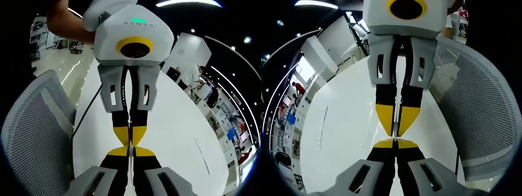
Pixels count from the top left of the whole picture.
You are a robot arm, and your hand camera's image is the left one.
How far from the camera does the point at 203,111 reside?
1629 millimetres

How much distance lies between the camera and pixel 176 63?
2175 mm

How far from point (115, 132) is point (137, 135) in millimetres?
36

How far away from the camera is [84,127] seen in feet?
0.732

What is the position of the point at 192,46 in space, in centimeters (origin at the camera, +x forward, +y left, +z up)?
(163.5, -188.5, 174.7)

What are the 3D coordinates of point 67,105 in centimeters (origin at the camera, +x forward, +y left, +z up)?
(22.7, 20.8, -0.4)

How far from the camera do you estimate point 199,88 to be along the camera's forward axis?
72.08 inches

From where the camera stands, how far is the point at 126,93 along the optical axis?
433 millimetres

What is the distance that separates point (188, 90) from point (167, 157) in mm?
2533

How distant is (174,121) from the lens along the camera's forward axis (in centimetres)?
42.2

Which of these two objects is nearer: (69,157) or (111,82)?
(111,82)

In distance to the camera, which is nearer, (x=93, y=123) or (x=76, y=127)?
(x=76, y=127)

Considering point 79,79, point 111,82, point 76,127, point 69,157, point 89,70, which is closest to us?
point 111,82

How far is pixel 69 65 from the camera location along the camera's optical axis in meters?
2.068

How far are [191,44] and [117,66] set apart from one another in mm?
2987

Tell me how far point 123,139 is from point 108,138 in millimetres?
117

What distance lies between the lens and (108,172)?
48 mm
